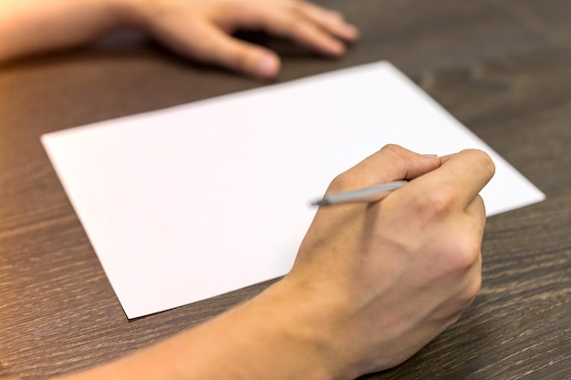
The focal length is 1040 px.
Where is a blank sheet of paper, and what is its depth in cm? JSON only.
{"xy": [243, 179], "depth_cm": 77.2}
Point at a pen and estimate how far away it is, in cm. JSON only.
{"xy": [360, 194], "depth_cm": 58.6}
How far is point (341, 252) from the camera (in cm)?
60.8
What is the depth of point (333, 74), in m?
0.93
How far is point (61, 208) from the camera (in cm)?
74.3
